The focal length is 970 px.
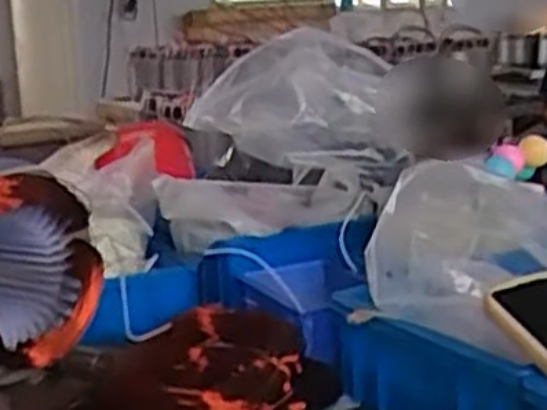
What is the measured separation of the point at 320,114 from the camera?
40.41 inches

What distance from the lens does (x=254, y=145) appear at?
1.004 meters

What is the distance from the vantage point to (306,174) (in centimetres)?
97.7

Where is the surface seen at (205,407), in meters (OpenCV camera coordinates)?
(-0.044, 0.133, 0.638)

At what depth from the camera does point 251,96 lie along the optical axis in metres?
1.075

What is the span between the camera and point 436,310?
65.3 centimetres

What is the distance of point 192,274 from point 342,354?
204mm

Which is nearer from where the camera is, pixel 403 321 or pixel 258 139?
pixel 403 321

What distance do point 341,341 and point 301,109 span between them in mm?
345

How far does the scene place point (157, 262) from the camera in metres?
0.992

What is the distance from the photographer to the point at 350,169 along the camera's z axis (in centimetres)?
96.9

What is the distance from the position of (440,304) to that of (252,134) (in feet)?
1.329

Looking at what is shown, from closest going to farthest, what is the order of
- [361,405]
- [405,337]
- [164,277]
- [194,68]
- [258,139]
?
[405,337] → [361,405] → [164,277] → [258,139] → [194,68]

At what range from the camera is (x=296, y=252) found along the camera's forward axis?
92.4 cm

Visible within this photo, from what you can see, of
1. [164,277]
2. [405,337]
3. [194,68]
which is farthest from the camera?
[194,68]

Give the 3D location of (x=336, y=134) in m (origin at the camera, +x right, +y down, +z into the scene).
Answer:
(0.067, -0.075, 1.020)

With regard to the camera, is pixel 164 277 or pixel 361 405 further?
pixel 164 277

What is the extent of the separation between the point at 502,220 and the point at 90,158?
0.489 metres

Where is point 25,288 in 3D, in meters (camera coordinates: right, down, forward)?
(-0.188, 0.063, 0.733)

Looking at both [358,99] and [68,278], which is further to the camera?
[358,99]

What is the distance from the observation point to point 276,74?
103.2 centimetres

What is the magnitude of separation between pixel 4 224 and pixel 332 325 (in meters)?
0.257

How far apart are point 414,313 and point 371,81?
0.401 metres
